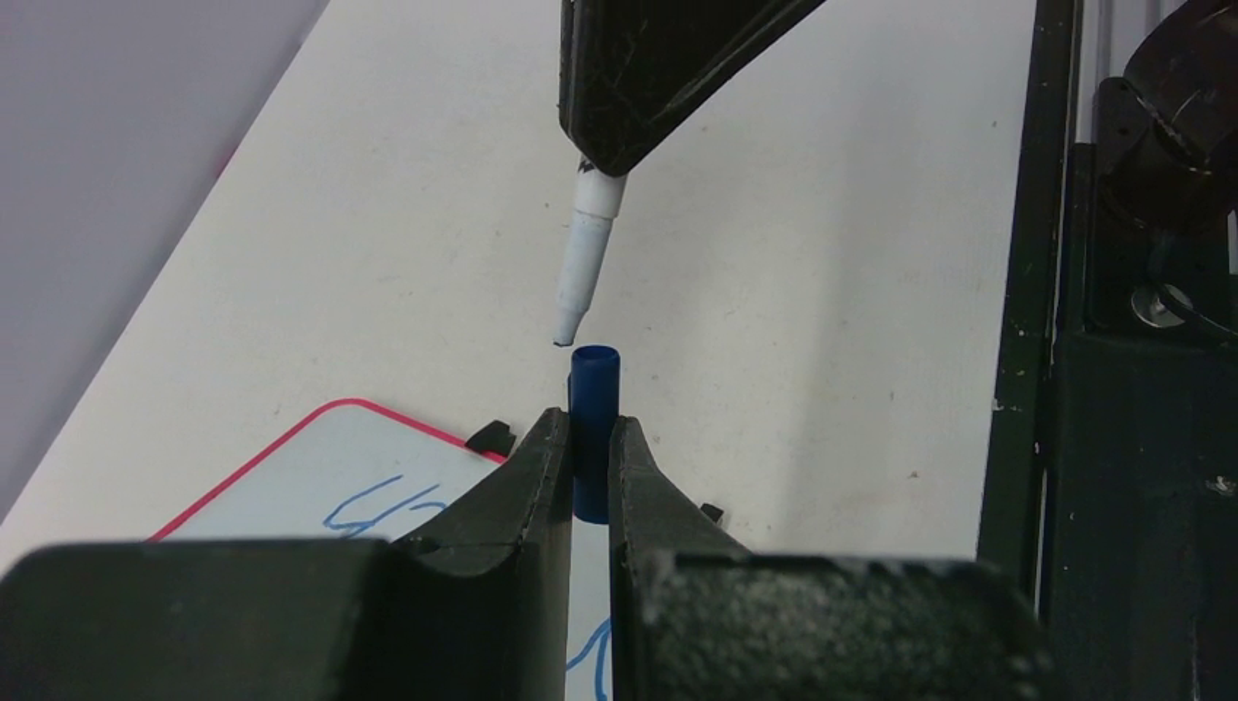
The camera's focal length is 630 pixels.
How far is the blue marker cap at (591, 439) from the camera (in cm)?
14.4
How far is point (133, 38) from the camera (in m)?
0.54
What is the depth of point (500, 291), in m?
0.49
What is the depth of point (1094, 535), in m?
0.34
